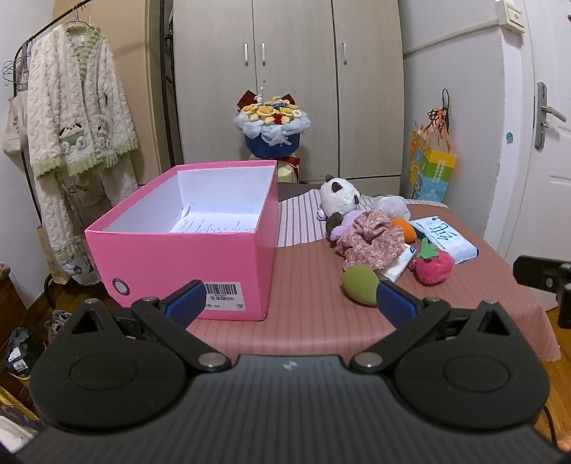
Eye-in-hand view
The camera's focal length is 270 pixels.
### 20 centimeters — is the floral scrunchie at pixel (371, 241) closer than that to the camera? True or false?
false

